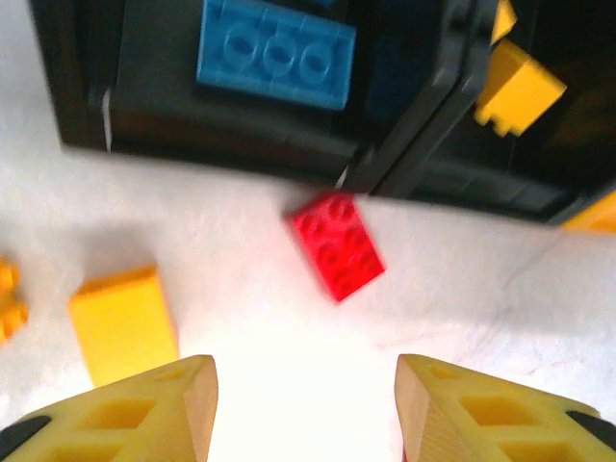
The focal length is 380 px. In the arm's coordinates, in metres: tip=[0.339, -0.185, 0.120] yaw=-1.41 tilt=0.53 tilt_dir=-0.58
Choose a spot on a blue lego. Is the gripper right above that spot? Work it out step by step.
Blue lego: at (276, 53)
Where the gripper would land: (229, 291)
Offset right in the picture ≈ 0.015 m
Offset up in the picture ≈ 0.104 m
Picture right, in the arm's axes = (cos(yaw), sin(yaw)) = (cos(-1.41), sin(-1.41)) = (0.160, -0.987)
Picture up, in the arm's axes = (-sin(yaw), cos(yaw)) = (0.987, 0.160)
Move = offset right × picture right + offset up × picture up = 0.015 × (0.160, -0.987) + 0.104 × (0.987, 0.160) = (0.105, 0.002) m
Goal = tip + move = (0.339, -0.185) + (0.105, 0.002) = (0.444, -0.183) m
Distance to move = √(0.105² + 0.002²) = 0.105 m
Lined up (within 0.02 m)? 0.105 ≥ 0.02, so no
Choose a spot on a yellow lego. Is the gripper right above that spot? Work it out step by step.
Yellow lego: at (123, 322)
Where the gripper would land: (229, 291)
Offset right in the picture ≈ -0.046 m
Offset up in the picture ≈ -0.002 m
Picture right, in the arm's axes = (cos(yaw), sin(yaw)) = (cos(-1.41), sin(-1.41)) = (0.160, -0.987)
Picture up, in the arm's axes = (-sin(yaw), cos(yaw)) = (0.987, 0.160)
Move = offset right × picture right + offset up × picture up = -0.046 × (0.160, -0.987) + (-0.002) × (0.987, 0.160) = (-0.009, 0.045) m
Goal = tip + move = (0.339, -0.185) + (-0.009, 0.045) = (0.330, -0.140) m
Distance to move = √((-0.009)² + 0.045²) = 0.046 m
Lined up (within 0.02 m)? 0.046 ≥ 0.02, so no
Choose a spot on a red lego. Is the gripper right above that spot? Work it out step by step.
Red lego: at (337, 245)
Where the gripper would land: (229, 291)
Offset right in the picture ≈ 0.047 m
Offset up in the picture ≈ 0.023 m
Picture right, in the arm's axes = (cos(yaw), sin(yaw)) = (cos(-1.41), sin(-1.41)) = (0.160, -0.987)
Picture up, in the arm's axes = (-sin(yaw), cos(yaw)) = (0.987, 0.160)
Move = offset right × picture right + offset up × picture up = 0.047 × (0.160, -0.987) + 0.023 × (0.987, 0.160) = (0.030, -0.043) m
Goal = tip + move = (0.339, -0.185) + (0.030, -0.043) = (0.369, -0.228) m
Distance to move = √(0.030² + (-0.043)²) = 0.052 m
Lined up (within 0.02 m)? 0.052 ≥ 0.02, so no
